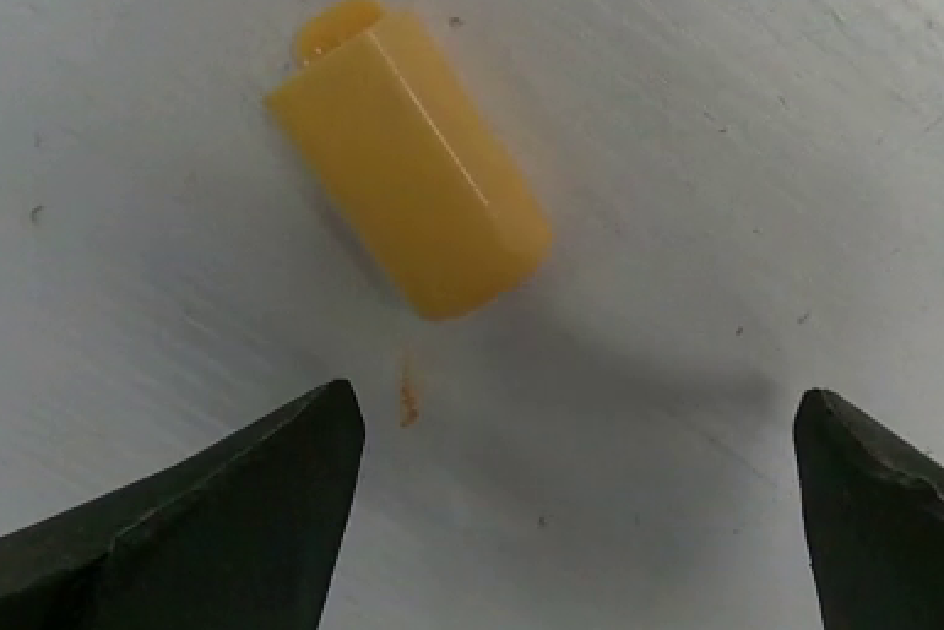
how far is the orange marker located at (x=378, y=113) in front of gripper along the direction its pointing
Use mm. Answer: About 17 millimetres along the axis.
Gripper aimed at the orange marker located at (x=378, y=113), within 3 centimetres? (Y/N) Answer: N
